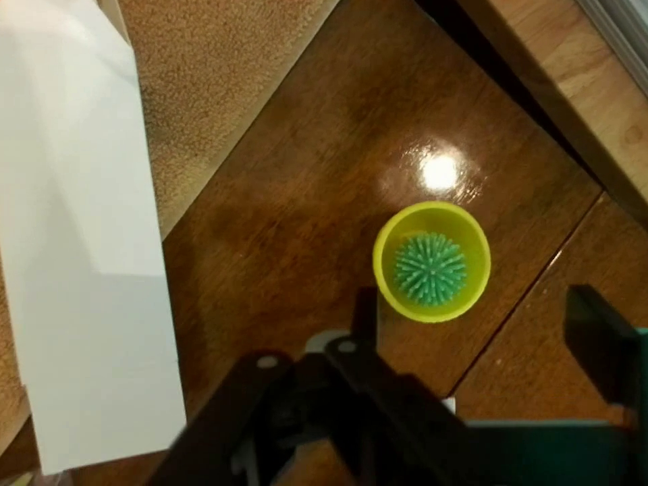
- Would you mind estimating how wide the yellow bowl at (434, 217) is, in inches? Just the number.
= 2.3
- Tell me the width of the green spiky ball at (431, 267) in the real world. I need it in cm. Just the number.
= 3.6
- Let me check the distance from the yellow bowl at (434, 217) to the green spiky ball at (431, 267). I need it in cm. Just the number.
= 2.6
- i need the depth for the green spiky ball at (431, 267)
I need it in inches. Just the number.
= 10.0
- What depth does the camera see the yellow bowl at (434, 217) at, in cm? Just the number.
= 25.2
